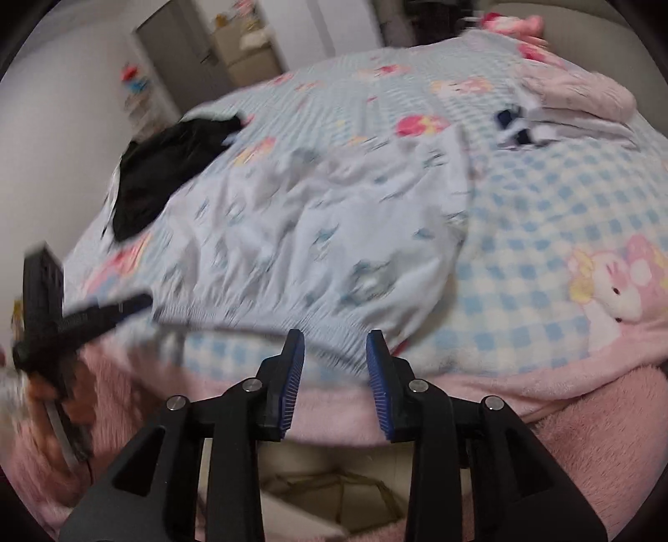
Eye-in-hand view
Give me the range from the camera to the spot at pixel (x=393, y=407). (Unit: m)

About 0.072 meters.

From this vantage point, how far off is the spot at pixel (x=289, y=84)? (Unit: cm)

About 87.6 centimeters.

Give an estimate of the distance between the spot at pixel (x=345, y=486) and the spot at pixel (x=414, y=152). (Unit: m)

About 0.515 meters.

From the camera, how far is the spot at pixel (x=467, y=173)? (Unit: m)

About 0.220 meters.

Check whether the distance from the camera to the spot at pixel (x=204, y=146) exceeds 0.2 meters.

Yes.

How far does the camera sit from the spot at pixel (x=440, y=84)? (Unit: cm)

About 45.9 centimeters.

